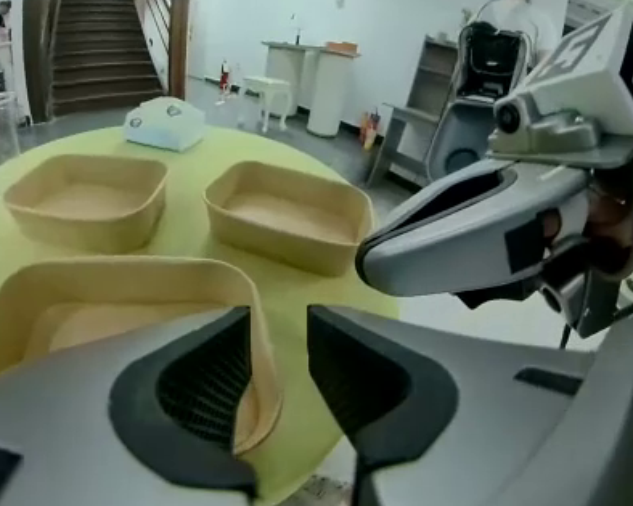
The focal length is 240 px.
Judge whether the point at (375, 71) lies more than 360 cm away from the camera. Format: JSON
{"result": false}
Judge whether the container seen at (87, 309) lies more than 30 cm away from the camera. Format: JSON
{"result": false}
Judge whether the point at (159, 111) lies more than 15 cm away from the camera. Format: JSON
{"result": true}
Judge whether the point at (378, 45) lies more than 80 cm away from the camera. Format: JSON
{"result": true}
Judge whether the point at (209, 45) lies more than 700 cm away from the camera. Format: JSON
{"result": false}
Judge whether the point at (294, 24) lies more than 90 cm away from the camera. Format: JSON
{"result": true}
